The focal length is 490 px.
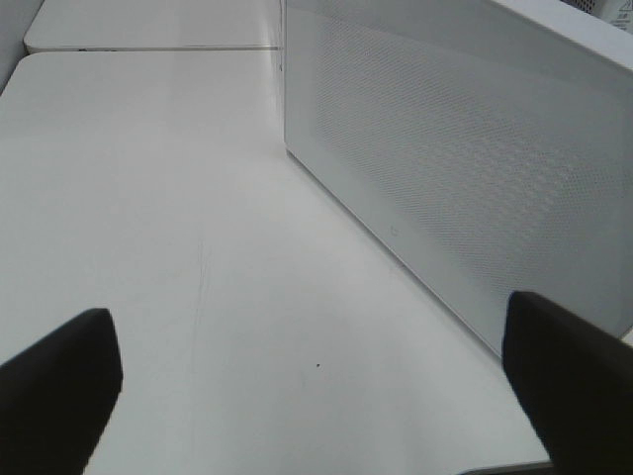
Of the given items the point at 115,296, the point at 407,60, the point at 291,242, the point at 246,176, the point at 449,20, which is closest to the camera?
the point at 449,20

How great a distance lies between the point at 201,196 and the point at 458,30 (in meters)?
0.31

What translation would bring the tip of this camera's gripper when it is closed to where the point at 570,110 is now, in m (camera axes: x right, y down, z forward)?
(0.130, -0.086, 0.131)

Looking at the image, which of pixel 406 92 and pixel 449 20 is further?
pixel 406 92

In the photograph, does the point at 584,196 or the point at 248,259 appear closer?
the point at 584,196

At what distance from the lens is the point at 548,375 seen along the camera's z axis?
0.337 feet

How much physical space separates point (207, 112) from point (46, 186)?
0.645 ft

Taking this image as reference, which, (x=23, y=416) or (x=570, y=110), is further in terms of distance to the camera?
(x=570, y=110)

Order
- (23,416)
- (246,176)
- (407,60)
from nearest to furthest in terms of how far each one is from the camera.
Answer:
(23,416) < (407,60) < (246,176)

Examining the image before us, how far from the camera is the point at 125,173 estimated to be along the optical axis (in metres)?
0.52

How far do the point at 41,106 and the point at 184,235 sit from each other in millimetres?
282

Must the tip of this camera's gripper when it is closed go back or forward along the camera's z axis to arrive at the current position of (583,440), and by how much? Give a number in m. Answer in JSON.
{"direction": "back", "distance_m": 0.028}

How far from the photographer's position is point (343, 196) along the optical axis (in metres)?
0.49

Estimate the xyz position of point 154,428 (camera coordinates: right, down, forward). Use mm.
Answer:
(-114, 152, 351)

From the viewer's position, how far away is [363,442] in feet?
1.15

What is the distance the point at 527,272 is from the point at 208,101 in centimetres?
43.8

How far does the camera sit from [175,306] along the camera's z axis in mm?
418

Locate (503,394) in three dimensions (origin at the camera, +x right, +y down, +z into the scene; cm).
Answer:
(14.6, 13.7, 37.9)

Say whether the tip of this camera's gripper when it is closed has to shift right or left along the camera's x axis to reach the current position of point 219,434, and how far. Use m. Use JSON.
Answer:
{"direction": "left", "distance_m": 0.068}

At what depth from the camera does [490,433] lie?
35.9cm

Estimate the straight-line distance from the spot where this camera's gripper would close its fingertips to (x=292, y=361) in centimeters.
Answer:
28.1

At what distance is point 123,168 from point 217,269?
17.4 centimetres

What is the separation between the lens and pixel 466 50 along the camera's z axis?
0.949 feet

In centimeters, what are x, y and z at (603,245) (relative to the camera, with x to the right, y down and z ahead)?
(15.8, 1.6, 26.9)

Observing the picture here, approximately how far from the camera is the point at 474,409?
0.37m

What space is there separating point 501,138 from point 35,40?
66.6cm

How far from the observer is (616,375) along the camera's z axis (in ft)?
0.27
